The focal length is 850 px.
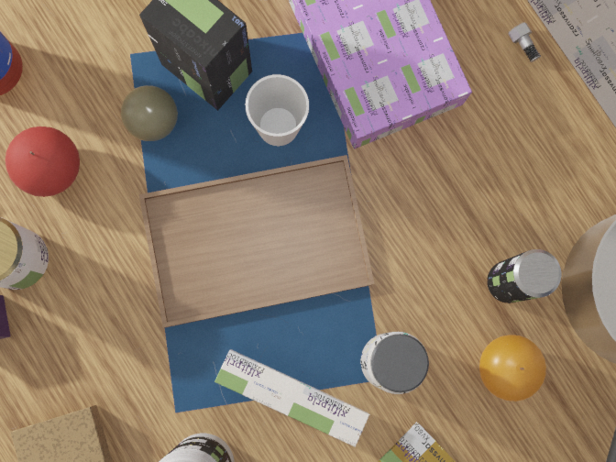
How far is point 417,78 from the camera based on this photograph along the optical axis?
1.016m

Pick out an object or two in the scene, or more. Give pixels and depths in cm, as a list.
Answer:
- cup (277,108): 106.1 cm
- bolt (524,40): 106.5 cm
- box (200,45): 90.3 cm

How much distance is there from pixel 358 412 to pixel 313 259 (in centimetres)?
19.2

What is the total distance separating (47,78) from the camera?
1.064 m

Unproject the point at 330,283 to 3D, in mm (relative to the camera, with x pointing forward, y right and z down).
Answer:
(1034, 27, 64)

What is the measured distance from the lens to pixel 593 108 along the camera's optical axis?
3.528 feet

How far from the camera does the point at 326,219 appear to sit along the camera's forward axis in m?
1.044

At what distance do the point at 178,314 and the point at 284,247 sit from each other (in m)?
0.151

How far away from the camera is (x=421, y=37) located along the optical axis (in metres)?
1.023

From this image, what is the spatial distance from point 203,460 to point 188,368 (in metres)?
0.210

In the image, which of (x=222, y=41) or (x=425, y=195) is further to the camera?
(x=425, y=195)

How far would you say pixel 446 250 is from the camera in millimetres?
1046

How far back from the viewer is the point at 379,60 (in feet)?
3.340

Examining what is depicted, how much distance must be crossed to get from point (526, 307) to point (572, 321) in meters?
0.057

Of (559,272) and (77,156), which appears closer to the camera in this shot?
(559,272)

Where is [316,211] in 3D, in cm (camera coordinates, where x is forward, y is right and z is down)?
(104.5, 1.1, -2.4)

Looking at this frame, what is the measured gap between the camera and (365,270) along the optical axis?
3.402 ft
